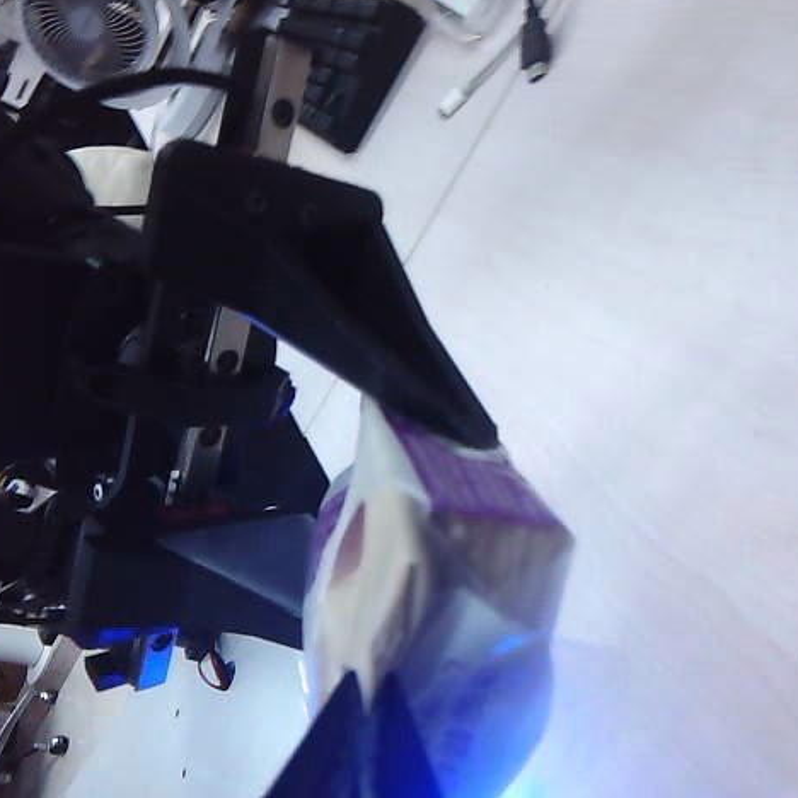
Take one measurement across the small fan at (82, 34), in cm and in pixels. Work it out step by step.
Actual span: about 25.8 cm
Endpoints: (24, 34), (186, 34)
Apparent span = 186 - 24 = 162 px
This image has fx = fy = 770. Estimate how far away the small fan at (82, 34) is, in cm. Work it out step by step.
Distance from the camera = focal length * actual span / apparent span = 770 * 25.8 / 162 = 122.6 cm
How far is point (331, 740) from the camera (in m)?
0.083
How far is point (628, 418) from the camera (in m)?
0.338
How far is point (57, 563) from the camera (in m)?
0.459
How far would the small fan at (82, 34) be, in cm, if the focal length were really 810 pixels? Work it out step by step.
Distance from the camera = focal length * actual span / apparent span = 810 * 25.8 / 162 = 129.0 cm
